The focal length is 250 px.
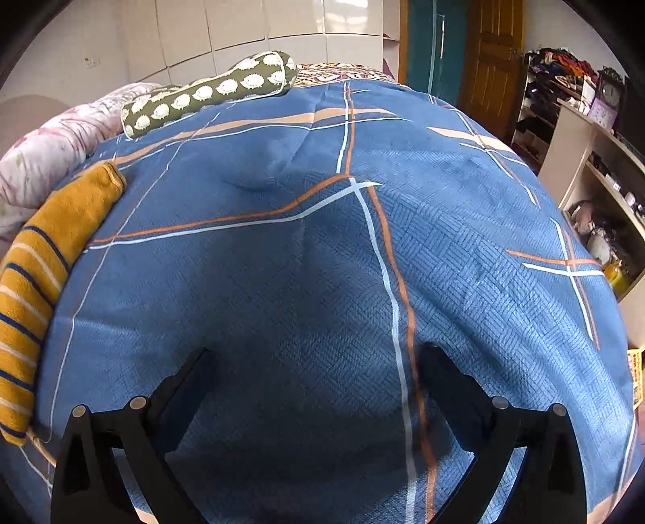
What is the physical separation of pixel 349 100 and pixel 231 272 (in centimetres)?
33.8

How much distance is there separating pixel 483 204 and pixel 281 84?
0.45m

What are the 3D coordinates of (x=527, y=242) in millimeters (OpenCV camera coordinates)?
(138, -22, 120)

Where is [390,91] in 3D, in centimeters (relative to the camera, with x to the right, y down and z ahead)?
(13.9, -36.4, 37.2)

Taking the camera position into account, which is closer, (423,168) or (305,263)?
(305,263)

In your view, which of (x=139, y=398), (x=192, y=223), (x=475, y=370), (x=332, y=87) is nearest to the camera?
(x=139, y=398)

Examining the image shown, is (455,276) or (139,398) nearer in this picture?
(139,398)

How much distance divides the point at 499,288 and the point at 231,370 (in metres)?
0.13

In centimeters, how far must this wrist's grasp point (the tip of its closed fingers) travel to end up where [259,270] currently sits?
5.3

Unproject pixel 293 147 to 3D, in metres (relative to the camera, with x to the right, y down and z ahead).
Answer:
(-0.025, -0.126, 0.218)

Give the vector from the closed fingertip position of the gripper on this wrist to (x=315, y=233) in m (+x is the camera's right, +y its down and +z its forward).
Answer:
(-0.004, -0.062, 0.014)

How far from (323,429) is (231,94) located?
0.54 meters

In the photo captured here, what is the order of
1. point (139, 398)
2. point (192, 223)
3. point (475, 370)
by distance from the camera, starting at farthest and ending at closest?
point (192, 223) → point (475, 370) → point (139, 398)

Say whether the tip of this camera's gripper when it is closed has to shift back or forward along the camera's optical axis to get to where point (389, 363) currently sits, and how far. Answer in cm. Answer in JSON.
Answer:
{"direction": "back", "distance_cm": 3.1}

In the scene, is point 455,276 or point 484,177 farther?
point 484,177

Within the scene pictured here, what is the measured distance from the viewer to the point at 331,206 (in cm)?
13.5

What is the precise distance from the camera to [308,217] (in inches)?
5.84

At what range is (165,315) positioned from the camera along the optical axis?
0.389 ft

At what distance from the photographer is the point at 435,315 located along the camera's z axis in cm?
10.7

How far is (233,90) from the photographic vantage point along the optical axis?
365 millimetres

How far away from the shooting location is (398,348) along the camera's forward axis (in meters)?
0.10

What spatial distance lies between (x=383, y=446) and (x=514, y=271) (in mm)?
95

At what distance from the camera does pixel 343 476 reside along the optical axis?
74 mm

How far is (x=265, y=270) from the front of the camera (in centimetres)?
13.3

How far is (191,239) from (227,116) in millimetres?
291

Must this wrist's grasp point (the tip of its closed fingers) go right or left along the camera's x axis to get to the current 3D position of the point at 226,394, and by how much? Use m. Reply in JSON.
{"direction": "left", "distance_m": 0.042}

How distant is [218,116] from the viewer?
0.33m
